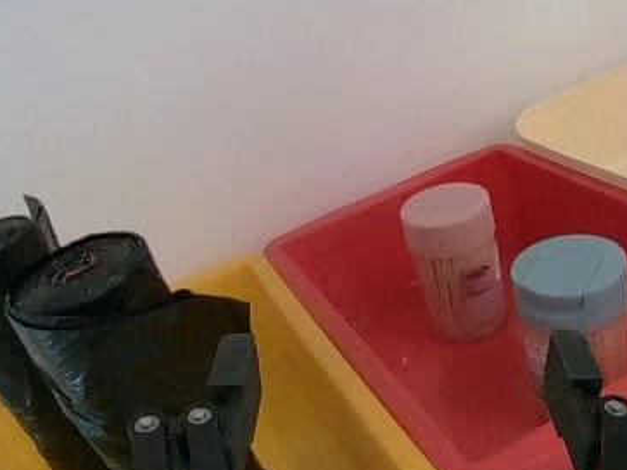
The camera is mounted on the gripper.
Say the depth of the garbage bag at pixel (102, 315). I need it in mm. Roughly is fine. approximately 200 millimetres
